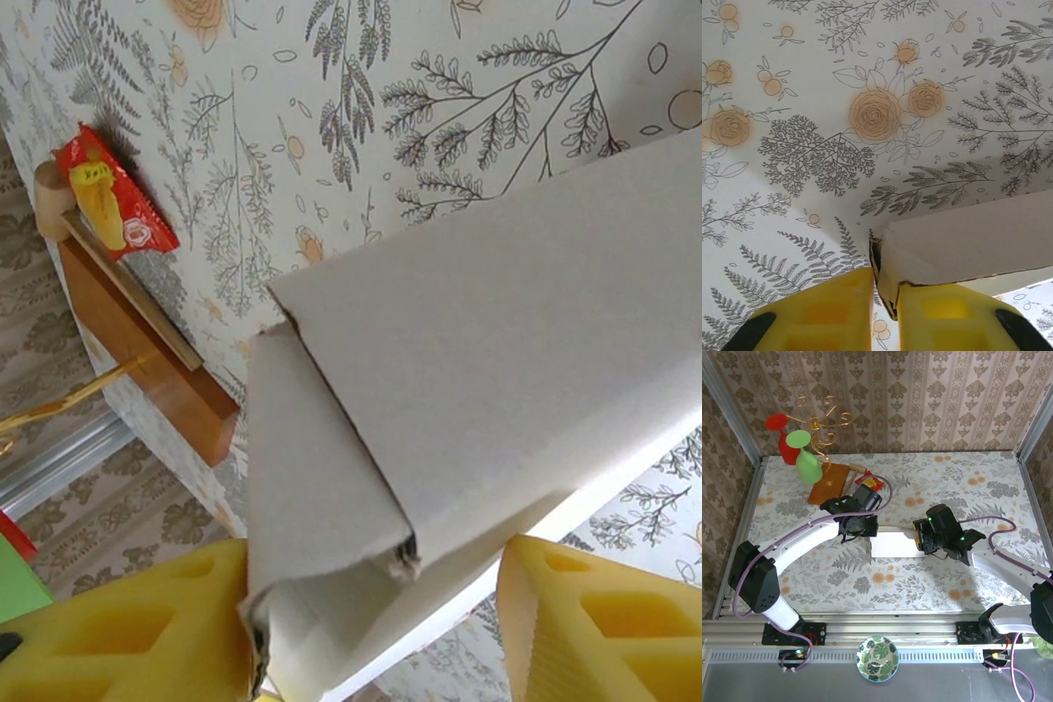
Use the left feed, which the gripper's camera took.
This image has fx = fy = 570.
The lateral and vertical move bringing the gripper in line with the box @ (529, 352) is 2.0 centimeters right and 3.9 centimeters up.
The box @ (529, 352) sits 7.7 centimeters from the camera.
